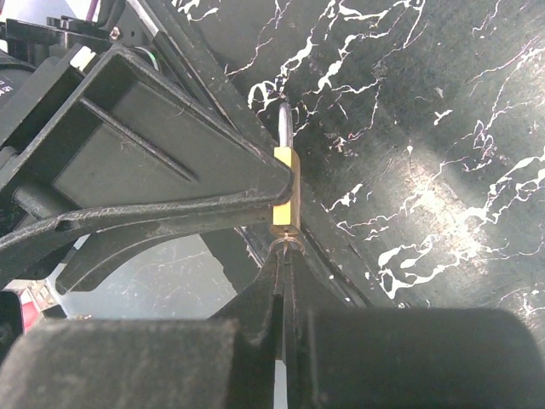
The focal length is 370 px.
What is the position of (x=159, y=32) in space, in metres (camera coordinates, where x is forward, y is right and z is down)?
(0.427, -0.128, -0.195)

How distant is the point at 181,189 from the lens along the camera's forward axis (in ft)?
0.450

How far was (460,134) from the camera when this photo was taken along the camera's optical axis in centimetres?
27.9

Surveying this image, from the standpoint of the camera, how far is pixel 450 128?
282 mm

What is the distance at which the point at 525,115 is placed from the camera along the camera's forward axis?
0.254 m

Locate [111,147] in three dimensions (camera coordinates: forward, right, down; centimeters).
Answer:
(14.1, -6.0, -2.1)

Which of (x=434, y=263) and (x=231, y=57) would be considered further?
(x=231, y=57)

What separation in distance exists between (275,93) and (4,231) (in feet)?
0.894

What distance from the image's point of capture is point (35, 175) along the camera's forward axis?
13.3 cm

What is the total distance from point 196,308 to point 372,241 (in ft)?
0.846

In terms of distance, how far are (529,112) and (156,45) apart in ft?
1.257

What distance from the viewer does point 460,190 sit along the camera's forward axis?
0.286 metres

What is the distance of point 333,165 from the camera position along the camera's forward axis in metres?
0.341

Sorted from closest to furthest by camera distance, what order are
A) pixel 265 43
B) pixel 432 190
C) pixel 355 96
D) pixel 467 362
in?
pixel 467 362 < pixel 432 190 < pixel 355 96 < pixel 265 43

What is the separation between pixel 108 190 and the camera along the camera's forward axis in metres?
0.139

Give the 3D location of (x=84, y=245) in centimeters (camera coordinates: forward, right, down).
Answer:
(18.2, -9.0, 2.0)

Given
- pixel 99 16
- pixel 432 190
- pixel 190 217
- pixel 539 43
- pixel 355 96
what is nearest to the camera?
pixel 190 217

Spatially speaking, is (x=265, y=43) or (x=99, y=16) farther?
(x=99, y=16)

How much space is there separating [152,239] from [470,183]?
0.779ft

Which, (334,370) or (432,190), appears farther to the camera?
(432,190)

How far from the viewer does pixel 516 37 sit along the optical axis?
0.817ft

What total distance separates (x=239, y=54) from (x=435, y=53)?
0.188 metres

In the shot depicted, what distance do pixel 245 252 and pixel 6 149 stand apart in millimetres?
300
